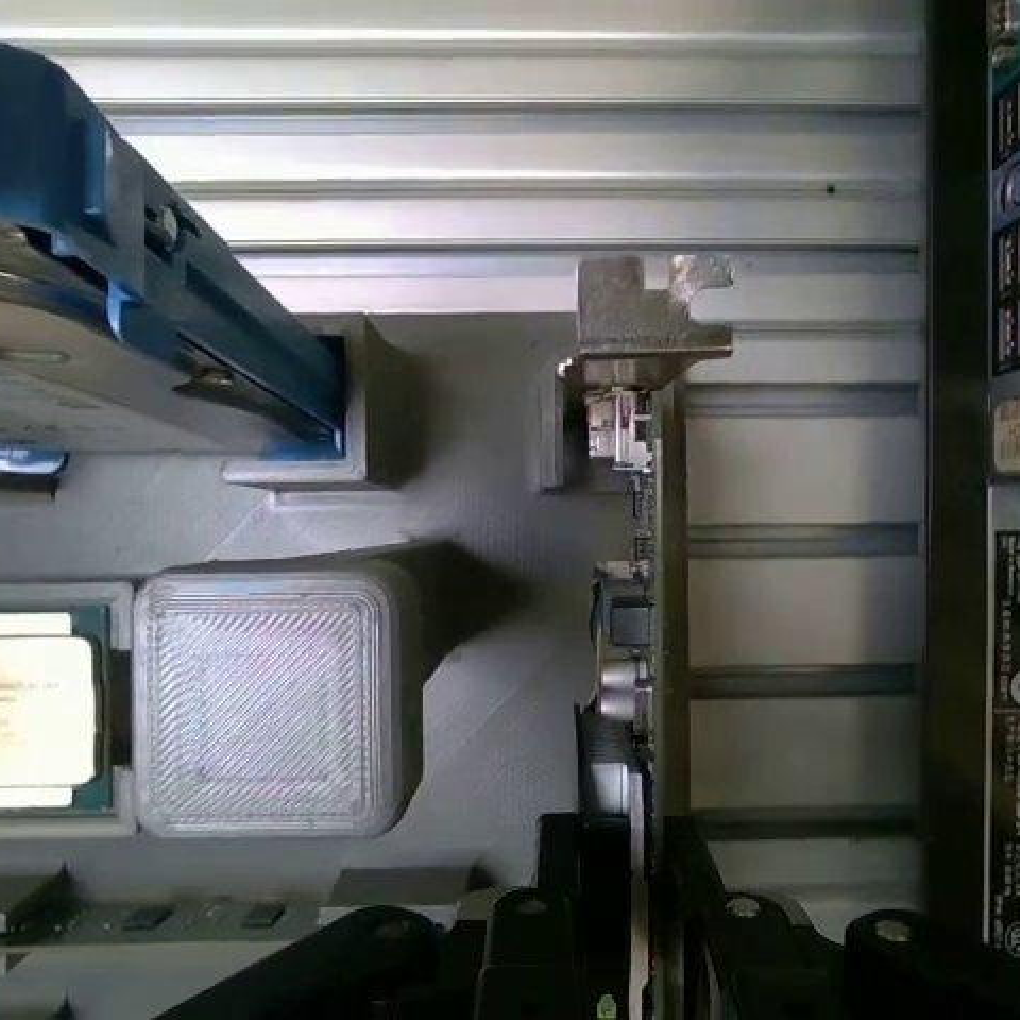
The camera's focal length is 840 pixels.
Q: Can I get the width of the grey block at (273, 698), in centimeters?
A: 2.9 cm
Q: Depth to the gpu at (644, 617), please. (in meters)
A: 0.133 m
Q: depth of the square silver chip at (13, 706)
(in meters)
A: 0.202 m
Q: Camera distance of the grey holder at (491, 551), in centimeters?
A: 22.3 cm
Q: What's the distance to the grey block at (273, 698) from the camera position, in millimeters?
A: 82 mm
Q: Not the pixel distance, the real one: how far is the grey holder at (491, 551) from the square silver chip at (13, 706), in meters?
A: 0.123 m
